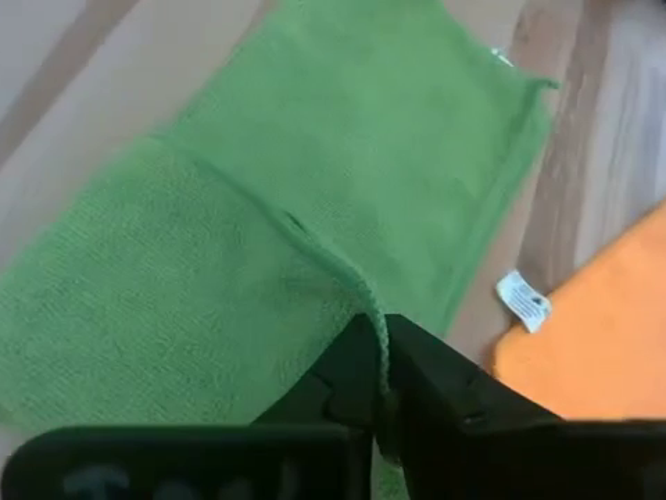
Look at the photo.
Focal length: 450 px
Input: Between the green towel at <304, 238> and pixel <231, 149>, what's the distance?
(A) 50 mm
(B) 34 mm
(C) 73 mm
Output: (A) 50 mm
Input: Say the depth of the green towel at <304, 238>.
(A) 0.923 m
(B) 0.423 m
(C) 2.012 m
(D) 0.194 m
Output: (D) 0.194 m
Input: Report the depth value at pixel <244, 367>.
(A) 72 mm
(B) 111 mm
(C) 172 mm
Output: (C) 172 mm
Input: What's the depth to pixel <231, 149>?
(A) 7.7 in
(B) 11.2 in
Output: (A) 7.7 in
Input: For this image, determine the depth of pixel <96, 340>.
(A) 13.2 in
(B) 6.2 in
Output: (B) 6.2 in
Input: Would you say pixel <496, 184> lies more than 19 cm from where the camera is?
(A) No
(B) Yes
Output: (B) Yes
